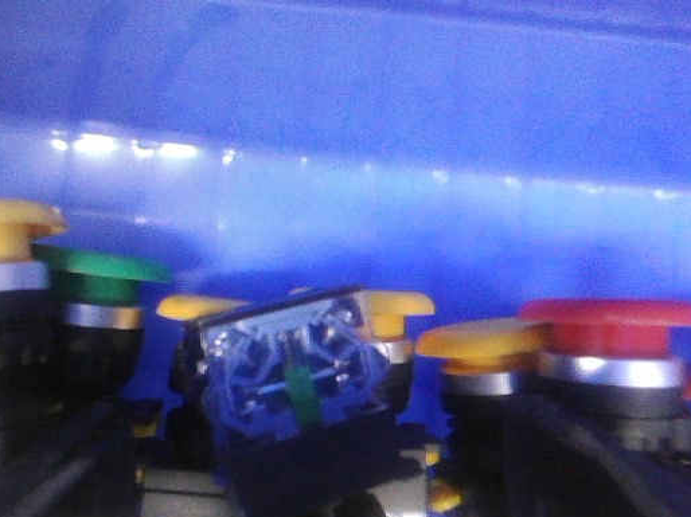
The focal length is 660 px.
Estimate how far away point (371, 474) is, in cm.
12.4
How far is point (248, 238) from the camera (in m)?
0.18
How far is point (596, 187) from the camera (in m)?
0.20
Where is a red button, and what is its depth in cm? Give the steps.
Pixel: (590, 328)
Edge pixels: (615, 357), (616, 300)
Size in pixels = sqrt((616 - 615)^2 + (357 - 300)^2) = 57 px
Actual size: about 1.2 cm
Distance from the camera = focal length * actual size / size in pixels = 660 * 1.2 / 57 = 13.9 cm
